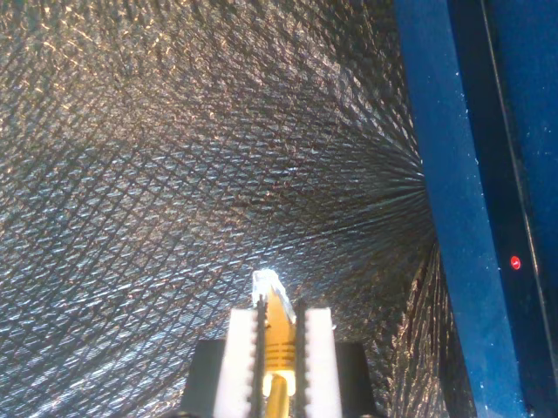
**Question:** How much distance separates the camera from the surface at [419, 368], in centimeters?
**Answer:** It's roughly 37.7 cm from the lens.

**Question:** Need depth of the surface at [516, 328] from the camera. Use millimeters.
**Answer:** I'd say 447 mm.

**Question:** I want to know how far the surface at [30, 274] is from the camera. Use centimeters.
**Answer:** Close to 32.1 cm.

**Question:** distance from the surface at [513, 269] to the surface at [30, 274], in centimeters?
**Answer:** About 36.3 cm, straight-line.

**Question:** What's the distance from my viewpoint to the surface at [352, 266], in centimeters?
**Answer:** Looks like 37.9 cm.

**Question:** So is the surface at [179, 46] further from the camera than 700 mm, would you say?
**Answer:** No.

